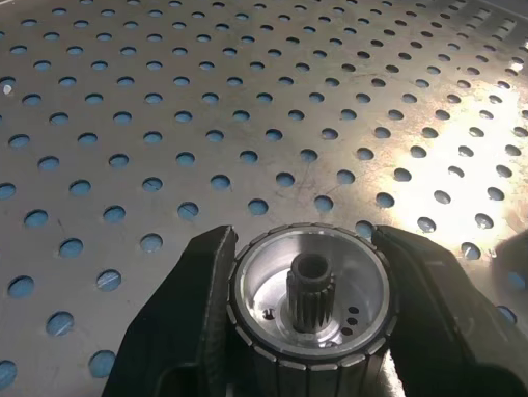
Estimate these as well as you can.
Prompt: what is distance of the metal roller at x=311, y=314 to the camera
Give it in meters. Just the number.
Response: 0.090

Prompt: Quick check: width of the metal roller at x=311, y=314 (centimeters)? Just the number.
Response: 3.3

